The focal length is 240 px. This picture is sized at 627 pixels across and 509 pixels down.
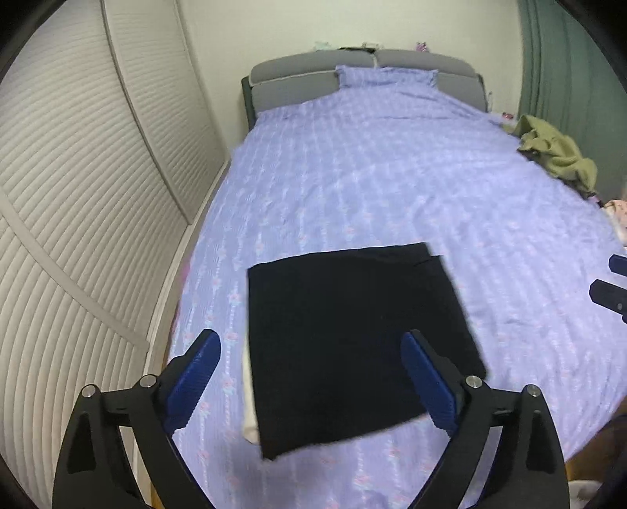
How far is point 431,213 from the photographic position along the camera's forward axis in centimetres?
50.5

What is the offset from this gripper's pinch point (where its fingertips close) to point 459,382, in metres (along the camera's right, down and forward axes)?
(0.053, 0.007, -0.064)

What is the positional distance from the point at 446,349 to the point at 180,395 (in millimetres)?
314

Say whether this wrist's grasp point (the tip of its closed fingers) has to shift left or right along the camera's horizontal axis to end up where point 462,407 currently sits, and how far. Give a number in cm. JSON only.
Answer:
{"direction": "right", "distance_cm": 5.1}

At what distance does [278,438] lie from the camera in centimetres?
25.2

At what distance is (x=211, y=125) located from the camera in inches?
63.53

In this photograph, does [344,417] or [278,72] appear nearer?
[344,417]

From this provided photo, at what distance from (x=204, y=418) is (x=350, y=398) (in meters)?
0.23

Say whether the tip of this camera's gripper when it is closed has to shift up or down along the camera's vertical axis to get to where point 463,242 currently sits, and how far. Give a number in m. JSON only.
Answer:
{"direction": "up", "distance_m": 0.084}

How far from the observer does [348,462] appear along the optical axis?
24.6cm

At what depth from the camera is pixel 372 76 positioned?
44.58 inches

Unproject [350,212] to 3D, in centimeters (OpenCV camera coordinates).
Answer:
(9.2, -12.2, 54.2)

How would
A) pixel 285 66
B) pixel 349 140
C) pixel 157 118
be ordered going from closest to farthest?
pixel 349 140 < pixel 157 118 < pixel 285 66

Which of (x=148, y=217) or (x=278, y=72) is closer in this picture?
(x=148, y=217)

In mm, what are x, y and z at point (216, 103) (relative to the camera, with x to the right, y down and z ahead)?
(-754, -1312, 1512)

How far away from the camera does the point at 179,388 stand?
6.8cm

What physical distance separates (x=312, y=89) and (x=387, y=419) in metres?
1.64

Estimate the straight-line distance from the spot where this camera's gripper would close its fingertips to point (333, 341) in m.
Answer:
0.20

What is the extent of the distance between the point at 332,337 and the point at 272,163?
66.6 cm

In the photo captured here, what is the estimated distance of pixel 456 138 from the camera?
30.84 inches

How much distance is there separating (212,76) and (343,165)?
159.1cm

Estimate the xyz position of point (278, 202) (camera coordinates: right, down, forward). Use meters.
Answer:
(-0.083, -0.166, 0.610)

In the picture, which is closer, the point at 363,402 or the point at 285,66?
the point at 363,402

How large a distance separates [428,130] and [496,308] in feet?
2.83

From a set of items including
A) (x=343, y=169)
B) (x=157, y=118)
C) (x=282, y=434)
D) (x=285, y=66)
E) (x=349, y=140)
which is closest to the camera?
(x=282, y=434)

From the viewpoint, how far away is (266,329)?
0.34 meters

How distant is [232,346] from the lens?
0.38 meters
